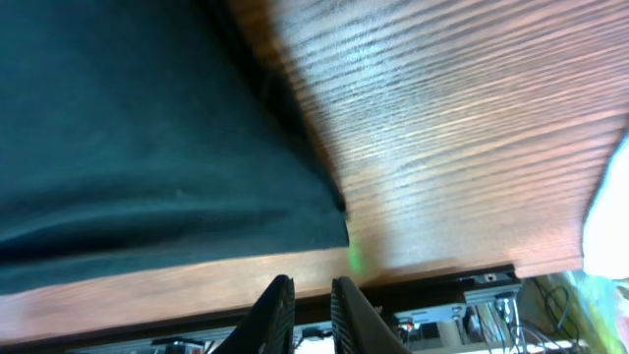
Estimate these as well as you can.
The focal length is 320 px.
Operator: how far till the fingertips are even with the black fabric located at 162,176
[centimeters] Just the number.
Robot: 5.8
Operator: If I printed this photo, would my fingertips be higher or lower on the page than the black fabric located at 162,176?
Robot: lower
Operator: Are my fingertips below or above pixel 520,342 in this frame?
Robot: above
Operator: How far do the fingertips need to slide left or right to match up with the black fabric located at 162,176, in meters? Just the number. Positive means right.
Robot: -0.068
